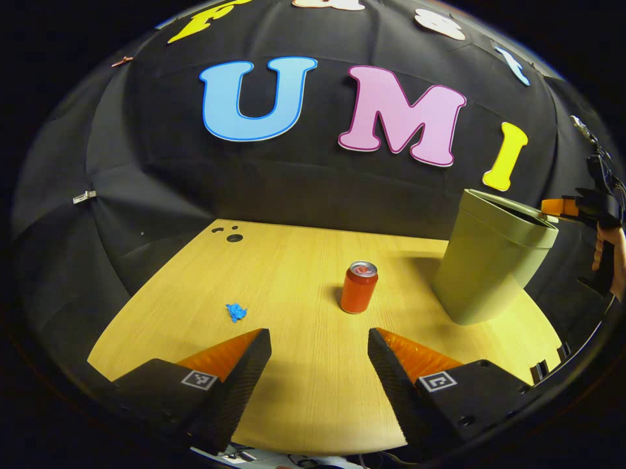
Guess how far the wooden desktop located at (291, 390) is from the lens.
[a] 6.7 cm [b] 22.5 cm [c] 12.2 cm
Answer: b
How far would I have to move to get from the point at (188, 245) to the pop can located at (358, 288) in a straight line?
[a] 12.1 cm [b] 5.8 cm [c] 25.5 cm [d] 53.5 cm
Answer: d
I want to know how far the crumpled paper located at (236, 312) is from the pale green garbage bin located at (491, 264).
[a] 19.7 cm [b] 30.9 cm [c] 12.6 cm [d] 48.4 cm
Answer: d
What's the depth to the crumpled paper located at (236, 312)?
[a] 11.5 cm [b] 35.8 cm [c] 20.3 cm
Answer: b
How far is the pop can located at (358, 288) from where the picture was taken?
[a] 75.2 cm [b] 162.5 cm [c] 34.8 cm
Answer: c
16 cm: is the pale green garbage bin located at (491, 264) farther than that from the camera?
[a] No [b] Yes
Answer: b
